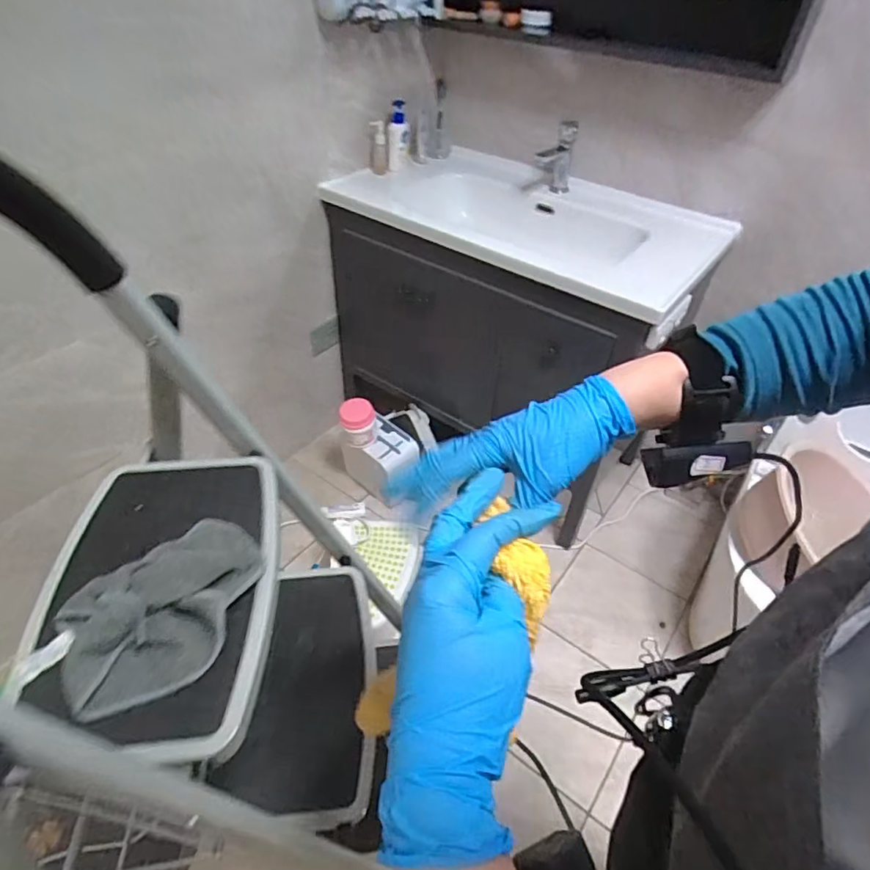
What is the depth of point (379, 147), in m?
1.338
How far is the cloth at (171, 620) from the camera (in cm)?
46.0
